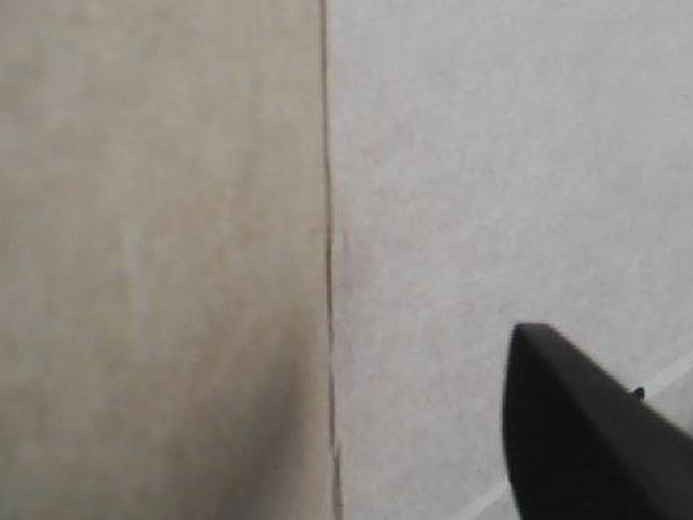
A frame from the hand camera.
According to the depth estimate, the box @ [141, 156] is 12.3 centimetres from the camera.
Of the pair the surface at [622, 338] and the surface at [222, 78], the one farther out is the surface at [622, 338].
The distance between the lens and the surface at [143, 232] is 12.7 centimetres.
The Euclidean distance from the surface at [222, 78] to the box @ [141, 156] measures 1.9 centimetres.
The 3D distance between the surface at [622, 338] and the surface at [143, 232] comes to 17.3 centimetres.
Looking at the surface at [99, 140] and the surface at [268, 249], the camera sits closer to the surface at [99, 140].
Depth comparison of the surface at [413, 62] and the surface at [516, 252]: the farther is the surface at [516, 252].
